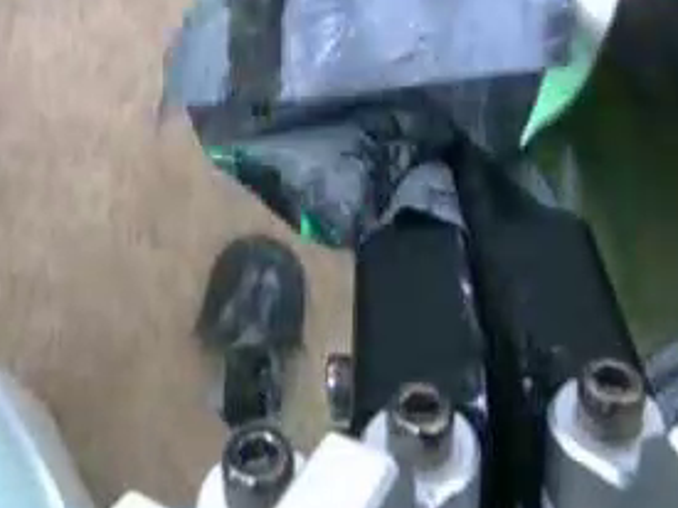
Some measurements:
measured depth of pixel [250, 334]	462 mm
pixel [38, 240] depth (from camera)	512 mm
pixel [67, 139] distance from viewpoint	532 mm
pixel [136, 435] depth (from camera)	468 mm
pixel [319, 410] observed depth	451 mm
